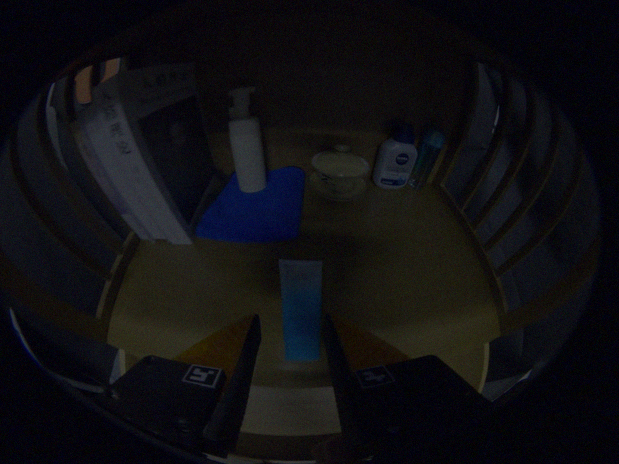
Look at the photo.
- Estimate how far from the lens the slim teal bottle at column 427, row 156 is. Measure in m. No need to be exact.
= 0.29
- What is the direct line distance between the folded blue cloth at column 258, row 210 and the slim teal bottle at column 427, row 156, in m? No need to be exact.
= 0.30
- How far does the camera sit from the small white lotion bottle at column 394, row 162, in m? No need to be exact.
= 0.29
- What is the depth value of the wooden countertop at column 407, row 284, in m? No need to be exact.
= 0.22
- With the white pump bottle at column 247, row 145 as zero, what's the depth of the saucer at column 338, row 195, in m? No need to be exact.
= 0.07
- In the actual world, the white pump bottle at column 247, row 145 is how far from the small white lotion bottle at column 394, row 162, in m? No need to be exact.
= 0.22
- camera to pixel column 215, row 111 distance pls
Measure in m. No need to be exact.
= 0.23
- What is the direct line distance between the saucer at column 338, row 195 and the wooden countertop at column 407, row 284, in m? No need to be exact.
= 0.17
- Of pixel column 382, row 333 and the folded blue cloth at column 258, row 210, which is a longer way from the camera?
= folded blue cloth at column 258, row 210
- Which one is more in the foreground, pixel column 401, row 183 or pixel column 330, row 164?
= pixel column 330, row 164
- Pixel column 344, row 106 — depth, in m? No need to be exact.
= 0.25
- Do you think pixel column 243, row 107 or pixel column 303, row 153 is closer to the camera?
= pixel column 243, row 107
